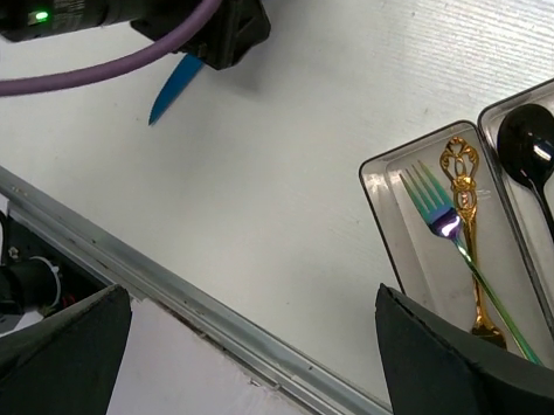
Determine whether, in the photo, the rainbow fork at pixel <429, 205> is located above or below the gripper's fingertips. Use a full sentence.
In the photo, the rainbow fork at pixel <429, 205> is above the gripper's fingertips.
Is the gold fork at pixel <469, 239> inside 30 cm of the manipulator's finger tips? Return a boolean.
True
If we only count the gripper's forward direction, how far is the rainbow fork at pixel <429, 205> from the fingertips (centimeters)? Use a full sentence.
The fingertips would draw even with the rainbow fork at pixel <429, 205> after a forward move of 16.0 cm.
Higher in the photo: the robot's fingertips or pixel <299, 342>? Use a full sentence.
In the photo, the robot's fingertips appear higher than pixel <299, 342>.
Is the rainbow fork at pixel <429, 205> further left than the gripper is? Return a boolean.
False
